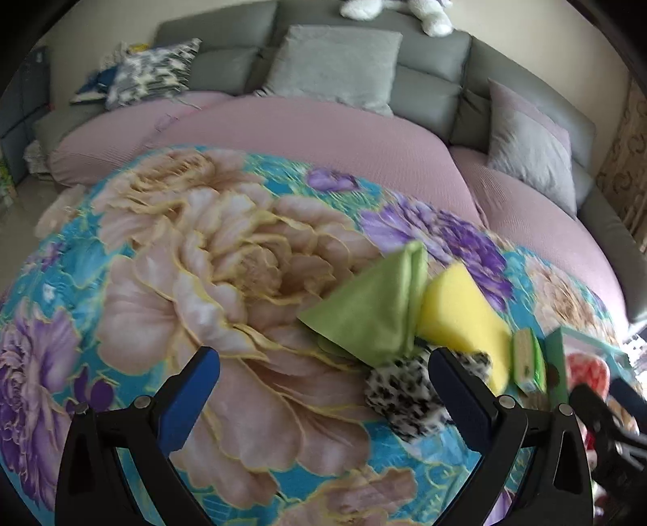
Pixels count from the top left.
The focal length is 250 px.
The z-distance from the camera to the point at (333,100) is 56cm.
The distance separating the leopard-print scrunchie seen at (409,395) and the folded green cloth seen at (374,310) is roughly 6cm.
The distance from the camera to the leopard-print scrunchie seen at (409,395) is 12cm.
